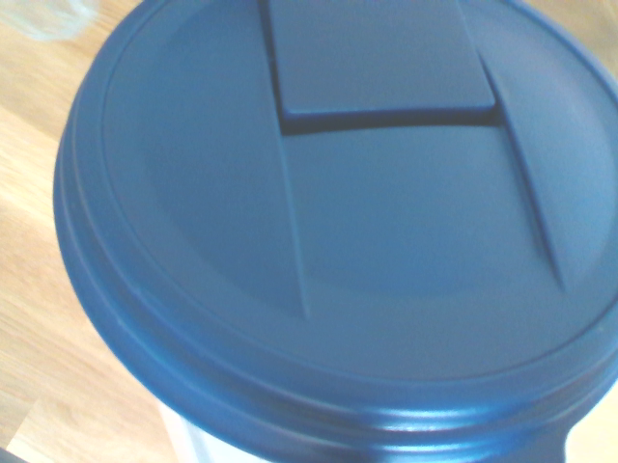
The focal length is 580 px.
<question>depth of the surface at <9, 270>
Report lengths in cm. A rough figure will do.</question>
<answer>I'd estimate 40 cm.</answer>
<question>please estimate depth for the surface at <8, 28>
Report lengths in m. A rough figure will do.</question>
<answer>I'd say 0.41 m.</answer>
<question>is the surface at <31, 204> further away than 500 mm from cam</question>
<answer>no</answer>
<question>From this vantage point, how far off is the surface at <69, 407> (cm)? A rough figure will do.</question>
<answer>41 cm.</answer>
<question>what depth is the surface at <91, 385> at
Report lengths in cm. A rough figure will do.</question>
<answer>Depth: 41 cm.</answer>
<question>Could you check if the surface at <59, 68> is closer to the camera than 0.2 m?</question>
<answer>no</answer>
